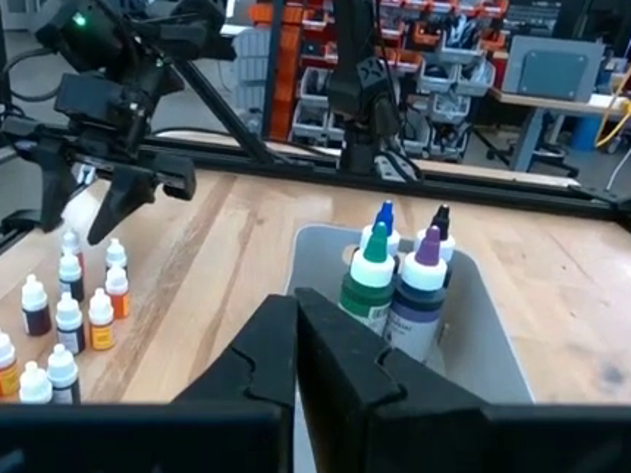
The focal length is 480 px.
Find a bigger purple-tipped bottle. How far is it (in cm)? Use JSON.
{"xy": [418, 288], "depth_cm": 30.8}
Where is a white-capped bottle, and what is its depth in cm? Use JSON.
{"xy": [60, 366], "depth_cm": 28.7}
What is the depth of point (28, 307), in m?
0.35
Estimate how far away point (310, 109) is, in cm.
225.6
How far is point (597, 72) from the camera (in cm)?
192.1
